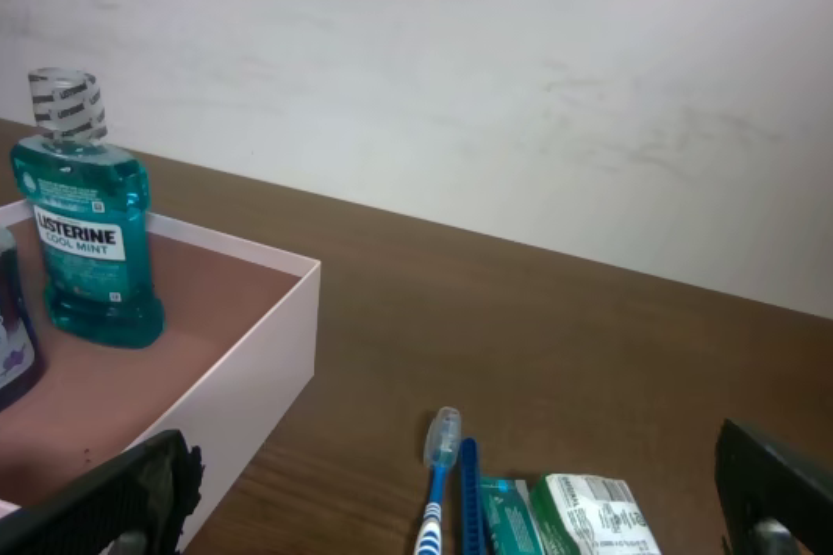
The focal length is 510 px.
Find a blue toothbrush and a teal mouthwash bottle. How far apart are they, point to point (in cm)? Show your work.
Blue toothbrush: pixel (444, 430), depth ≈ 31.0 cm
Teal mouthwash bottle: pixel (80, 177), depth ≈ 28.4 cm
Difference across the image ≈ 25.5 cm
Depth difference = 31.0 − 28.4 = 2.6 cm
Total distance = √(difference across the image² + depth difference²) = √(25.5² + 2.6²) = 25.6 cm
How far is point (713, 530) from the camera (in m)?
0.304
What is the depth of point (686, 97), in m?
0.521
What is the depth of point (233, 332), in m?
0.359
